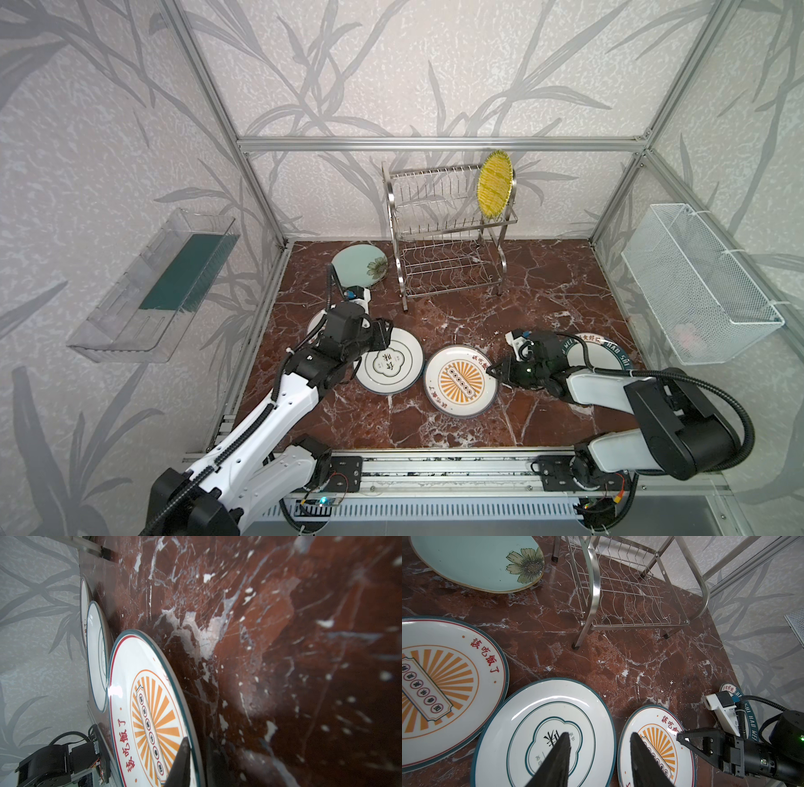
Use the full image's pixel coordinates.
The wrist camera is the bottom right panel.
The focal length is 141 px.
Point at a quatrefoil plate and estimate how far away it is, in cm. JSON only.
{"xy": [550, 701], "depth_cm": 24.2}
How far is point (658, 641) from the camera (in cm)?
43.8
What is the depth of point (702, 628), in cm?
59.6
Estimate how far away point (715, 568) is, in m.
0.327
